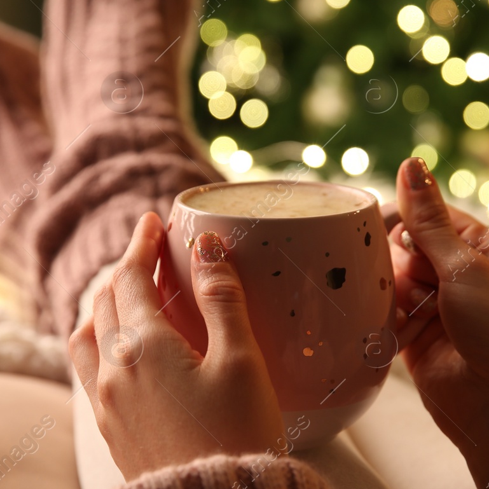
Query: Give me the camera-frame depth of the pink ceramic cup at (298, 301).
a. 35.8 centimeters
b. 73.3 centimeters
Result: a
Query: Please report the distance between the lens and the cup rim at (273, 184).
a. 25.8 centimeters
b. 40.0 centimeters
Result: b
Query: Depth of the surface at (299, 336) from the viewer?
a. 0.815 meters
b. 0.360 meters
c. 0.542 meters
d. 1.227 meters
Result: b
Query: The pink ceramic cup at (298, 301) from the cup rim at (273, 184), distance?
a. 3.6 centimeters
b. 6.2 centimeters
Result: b
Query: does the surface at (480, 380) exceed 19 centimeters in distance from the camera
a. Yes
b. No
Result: a
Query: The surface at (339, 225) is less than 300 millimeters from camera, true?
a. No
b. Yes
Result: a
